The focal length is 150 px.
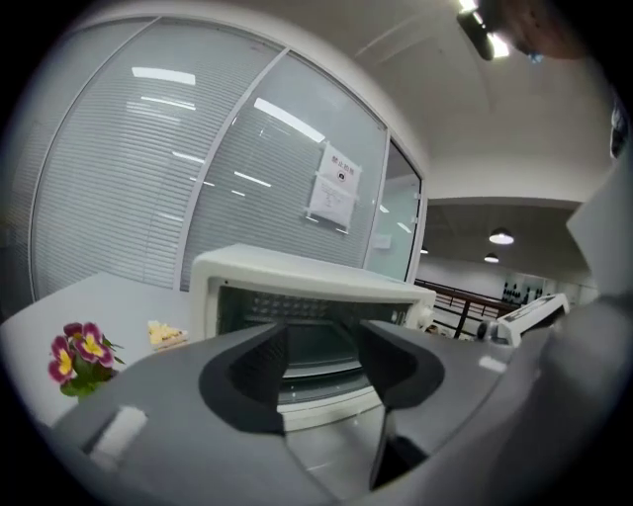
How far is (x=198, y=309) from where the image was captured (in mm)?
115

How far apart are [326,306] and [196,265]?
39.8 centimetres

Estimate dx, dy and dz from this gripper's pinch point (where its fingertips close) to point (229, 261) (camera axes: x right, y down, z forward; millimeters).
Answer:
(-91, -43, 18)

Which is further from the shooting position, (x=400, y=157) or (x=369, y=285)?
(x=400, y=157)

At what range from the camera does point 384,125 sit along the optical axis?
3.435 feet

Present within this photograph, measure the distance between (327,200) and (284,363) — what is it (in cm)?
82.5

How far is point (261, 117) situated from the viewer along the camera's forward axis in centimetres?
56.1

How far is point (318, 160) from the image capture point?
764 millimetres

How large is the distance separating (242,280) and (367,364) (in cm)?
12.2

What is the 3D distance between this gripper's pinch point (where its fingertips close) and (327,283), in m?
0.055

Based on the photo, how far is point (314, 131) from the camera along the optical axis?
72.2cm

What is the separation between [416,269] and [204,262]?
2000 millimetres

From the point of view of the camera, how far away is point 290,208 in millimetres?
718

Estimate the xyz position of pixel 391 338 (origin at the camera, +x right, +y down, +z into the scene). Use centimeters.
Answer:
(3.4, 4.1, 6.0)

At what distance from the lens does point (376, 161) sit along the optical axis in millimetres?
1027

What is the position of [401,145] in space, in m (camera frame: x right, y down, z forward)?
(0.841, -1.079, 1.226)

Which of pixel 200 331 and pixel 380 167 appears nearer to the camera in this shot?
pixel 200 331

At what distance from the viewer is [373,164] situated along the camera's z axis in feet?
3.310

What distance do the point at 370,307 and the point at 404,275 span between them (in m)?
1.588

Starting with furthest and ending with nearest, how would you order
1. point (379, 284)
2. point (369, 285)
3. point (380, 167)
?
point (380, 167) → point (379, 284) → point (369, 285)

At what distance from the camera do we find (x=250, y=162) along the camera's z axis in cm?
58.3

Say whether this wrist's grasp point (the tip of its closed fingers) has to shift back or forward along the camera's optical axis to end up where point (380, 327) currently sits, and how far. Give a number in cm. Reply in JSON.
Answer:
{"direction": "back", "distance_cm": 3.9}

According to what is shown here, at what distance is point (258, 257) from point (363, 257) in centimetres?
95.4

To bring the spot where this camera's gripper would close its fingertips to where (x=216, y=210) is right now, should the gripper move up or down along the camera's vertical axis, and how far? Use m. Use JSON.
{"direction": "up", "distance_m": 0.220}

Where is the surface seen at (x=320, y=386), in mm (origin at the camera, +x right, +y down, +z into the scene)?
(4, 280, 243)

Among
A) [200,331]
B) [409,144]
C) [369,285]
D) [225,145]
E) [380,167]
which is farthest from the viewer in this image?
[409,144]

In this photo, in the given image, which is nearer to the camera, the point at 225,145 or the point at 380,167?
the point at 225,145
